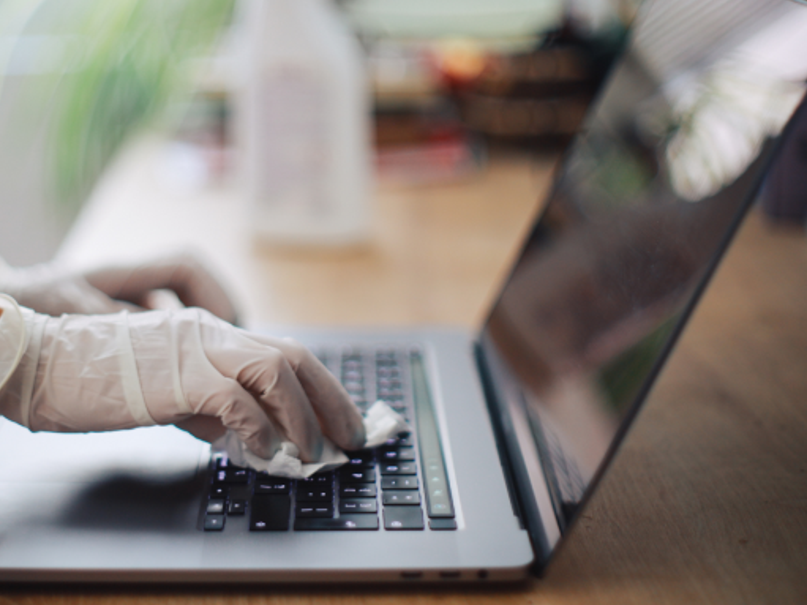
Prompt: If you stretched a string from the white latex glove at column 158, row 381 straight to the laptop keyboard at column 364, row 477, how long would it be?
Response: roughly 94 mm

